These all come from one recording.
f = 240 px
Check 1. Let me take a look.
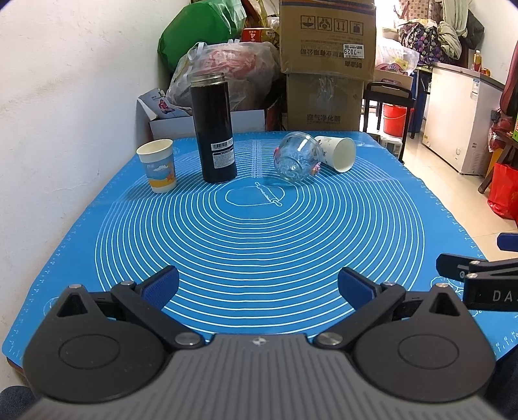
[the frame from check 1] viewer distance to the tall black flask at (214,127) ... 0.390 m
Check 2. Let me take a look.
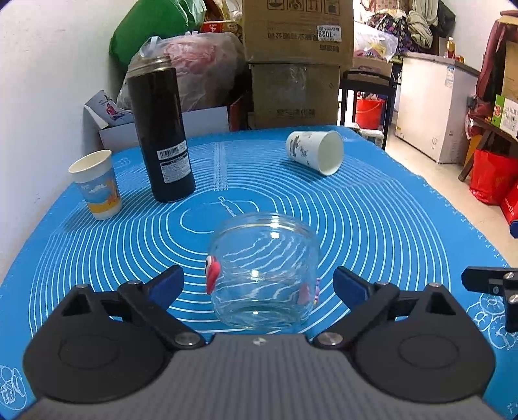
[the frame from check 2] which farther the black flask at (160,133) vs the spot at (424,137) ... The spot at (424,137)
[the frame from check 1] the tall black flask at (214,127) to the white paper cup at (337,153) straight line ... 0.231 m
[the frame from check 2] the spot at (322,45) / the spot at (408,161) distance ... 1.481 m
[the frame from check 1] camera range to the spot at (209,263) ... 0.288 m
